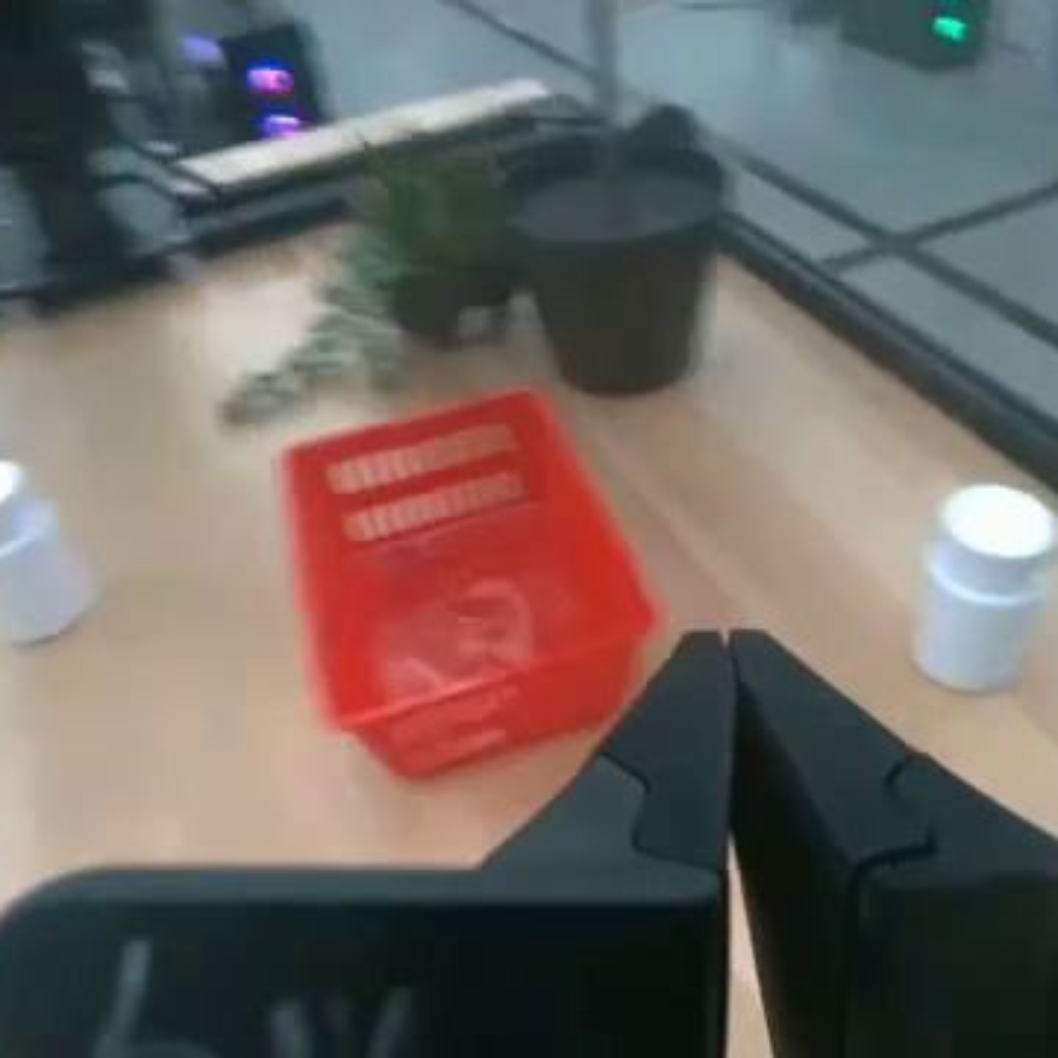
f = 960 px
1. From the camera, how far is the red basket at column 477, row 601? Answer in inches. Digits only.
15.9
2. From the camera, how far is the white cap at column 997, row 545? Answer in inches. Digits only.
12.5
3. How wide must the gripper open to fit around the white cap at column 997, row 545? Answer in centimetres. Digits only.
3.6
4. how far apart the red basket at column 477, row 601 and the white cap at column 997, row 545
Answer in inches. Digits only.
8.1
